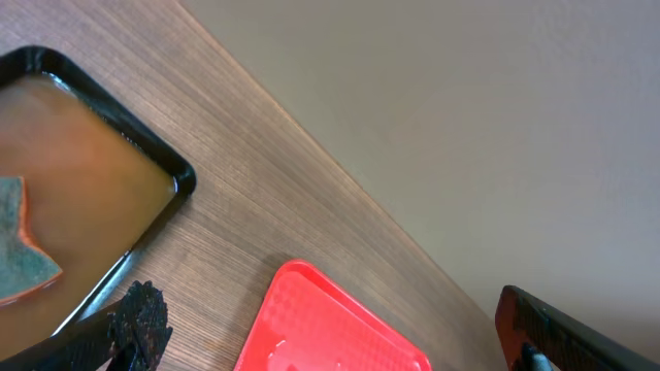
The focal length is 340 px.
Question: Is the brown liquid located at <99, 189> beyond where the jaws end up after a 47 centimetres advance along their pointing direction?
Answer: No

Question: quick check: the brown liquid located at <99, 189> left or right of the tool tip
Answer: Left

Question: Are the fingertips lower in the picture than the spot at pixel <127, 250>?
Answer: Yes

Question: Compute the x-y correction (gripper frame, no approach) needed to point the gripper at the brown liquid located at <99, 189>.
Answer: Left: 22.3 centimetres and down: 7.1 centimetres

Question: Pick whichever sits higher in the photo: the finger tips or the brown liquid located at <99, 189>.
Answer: The brown liquid located at <99, 189>

